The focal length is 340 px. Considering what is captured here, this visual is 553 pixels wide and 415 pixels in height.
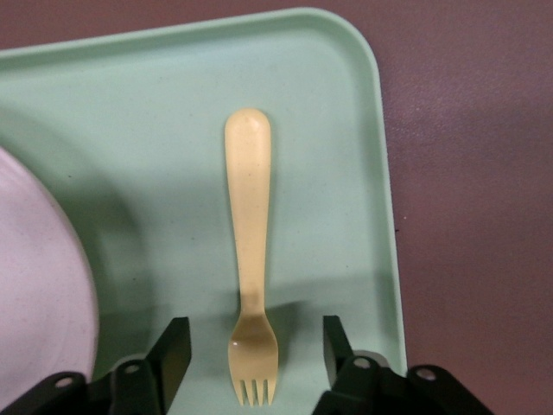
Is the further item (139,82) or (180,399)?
(180,399)

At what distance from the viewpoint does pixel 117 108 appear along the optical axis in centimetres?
15.9

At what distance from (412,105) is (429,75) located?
0.64 inches

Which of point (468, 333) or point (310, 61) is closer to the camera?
point (310, 61)

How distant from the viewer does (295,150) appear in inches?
6.43

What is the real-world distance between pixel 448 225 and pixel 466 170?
0.096ft

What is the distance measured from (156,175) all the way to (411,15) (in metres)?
0.146

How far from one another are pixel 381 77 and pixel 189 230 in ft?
0.399

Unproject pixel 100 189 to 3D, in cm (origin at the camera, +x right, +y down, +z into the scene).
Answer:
(-8.8, -0.9, 16.4)

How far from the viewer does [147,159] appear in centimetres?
16.3

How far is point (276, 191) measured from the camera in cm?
16.6

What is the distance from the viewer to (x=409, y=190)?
6.75 inches

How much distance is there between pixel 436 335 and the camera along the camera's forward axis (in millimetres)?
182

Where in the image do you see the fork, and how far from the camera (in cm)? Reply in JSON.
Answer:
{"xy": [249, 285], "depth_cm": 16.6}

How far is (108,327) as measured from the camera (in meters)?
0.174

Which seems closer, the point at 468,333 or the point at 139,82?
the point at 139,82

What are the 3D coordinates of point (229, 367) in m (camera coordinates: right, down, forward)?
(-0.026, 0.085, 0.177)

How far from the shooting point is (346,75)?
6.24 inches
